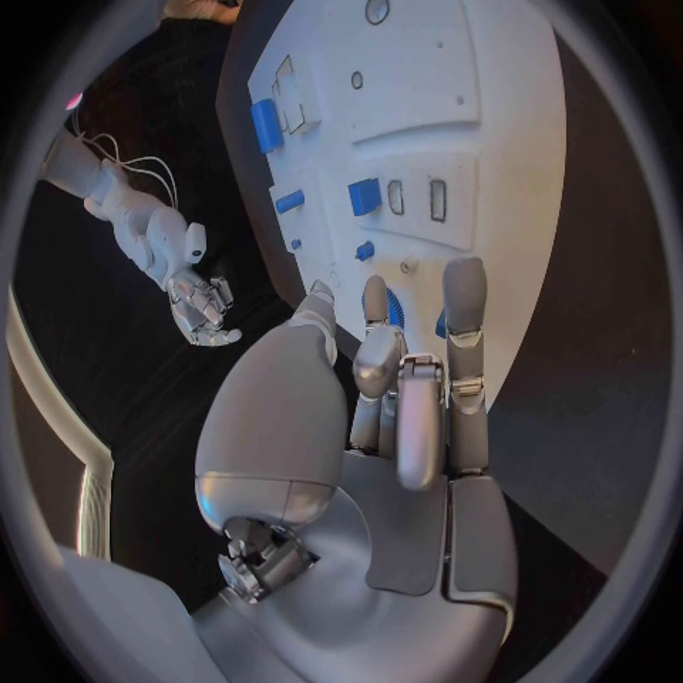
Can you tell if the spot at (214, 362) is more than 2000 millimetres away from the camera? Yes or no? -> no
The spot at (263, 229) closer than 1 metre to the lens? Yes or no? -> yes
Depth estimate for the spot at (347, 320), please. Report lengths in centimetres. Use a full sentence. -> The spot at (347, 320) lies at roughly 32.9 centimetres from the camera.
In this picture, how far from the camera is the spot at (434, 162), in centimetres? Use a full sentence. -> The spot at (434, 162) appears at a camera distance of 9.7 centimetres.
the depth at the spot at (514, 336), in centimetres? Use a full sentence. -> The spot at (514, 336) is at a depth of 11.3 centimetres.
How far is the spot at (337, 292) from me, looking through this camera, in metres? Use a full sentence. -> In this image, the depth of the spot at (337, 292) is roughly 0.304 metres.
